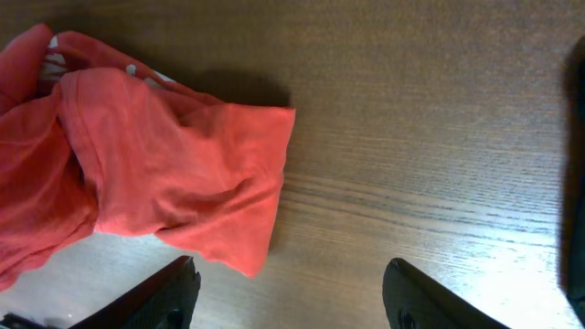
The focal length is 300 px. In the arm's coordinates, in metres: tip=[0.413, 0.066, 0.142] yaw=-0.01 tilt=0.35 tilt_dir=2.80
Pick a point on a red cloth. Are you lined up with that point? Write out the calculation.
Red cloth: at (137, 158)
Where the gripper would land: (353, 151)
Offset right in the picture ≈ -0.162 m
Offset up in the picture ≈ -0.007 m
Picture right, in the arm's axes = (cos(yaw), sin(yaw)) = (cos(-0.01), sin(-0.01)) = (1.000, -0.010)
Picture up, in the arm's axes = (-sin(yaw), cos(yaw)) = (0.010, 1.000)
Move = offset right × picture right + offset up × picture up = -0.162 × (1.000, -0.010) + (-0.007) × (0.010, 1.000) = (-0.162, -0.005) m
Target = tip + move = (0.413, 0.066) + (-0.162, -0.005) = (0.251, 0.061) m
Length of the move = √((-0.162)² + (-0.005)²) = 0.162 m
Lined up (within 0.02 m)? 0.162 ≥ 0.02, so no
